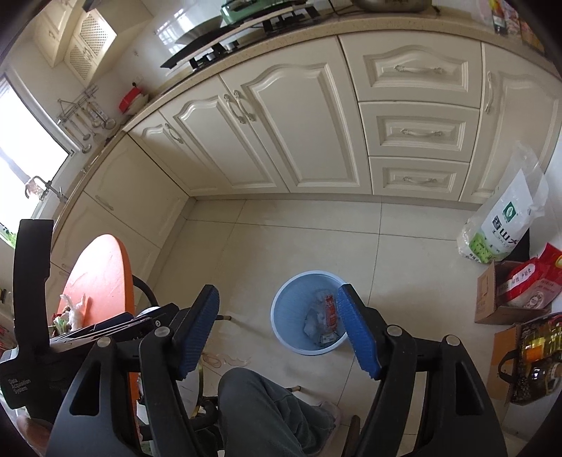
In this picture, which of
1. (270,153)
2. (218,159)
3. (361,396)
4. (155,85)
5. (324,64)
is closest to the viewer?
(324,64)

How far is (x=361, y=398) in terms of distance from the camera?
543 mm

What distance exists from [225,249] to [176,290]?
0.391m

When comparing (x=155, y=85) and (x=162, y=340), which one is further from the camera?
(x=155, y=85)

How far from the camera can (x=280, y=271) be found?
37.28 inches

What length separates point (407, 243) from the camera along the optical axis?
0.767 m

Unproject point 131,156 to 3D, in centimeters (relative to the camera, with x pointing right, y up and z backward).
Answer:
(-85.0, 43.4, -100.8)

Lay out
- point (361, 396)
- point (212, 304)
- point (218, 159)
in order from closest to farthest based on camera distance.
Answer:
point (212, 304), point (361, 396), point (218, 159)

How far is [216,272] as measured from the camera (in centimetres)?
108.7

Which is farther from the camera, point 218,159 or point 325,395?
point 218,159

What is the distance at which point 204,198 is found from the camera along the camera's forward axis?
142.8cm

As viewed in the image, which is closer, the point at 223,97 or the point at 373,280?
the point at 223,97

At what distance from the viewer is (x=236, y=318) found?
0.908 metres

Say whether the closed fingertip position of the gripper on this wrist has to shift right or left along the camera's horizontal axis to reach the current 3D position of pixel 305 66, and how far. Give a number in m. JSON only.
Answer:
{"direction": "right", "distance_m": 0.079}

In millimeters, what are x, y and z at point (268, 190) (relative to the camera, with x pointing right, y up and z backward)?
(-38, 209, -1090)

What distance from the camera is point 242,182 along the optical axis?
1106mm

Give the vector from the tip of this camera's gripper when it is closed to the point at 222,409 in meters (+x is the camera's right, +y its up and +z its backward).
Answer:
(-0.108, -0.313, -0.180)

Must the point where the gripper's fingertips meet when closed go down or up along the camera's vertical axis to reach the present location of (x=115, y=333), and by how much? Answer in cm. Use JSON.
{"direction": "down", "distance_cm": 2.6}

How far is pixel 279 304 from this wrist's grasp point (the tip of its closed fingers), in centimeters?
52.2

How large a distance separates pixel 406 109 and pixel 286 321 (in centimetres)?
74.1

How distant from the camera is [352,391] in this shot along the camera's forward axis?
1.881 ft

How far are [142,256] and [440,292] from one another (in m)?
1.532

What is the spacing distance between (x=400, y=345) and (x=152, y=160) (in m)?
1.437

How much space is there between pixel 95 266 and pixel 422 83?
881 mm

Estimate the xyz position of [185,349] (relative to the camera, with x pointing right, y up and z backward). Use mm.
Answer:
(-33, -44, -67)

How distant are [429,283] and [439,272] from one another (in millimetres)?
62

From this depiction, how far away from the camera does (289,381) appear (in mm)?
678
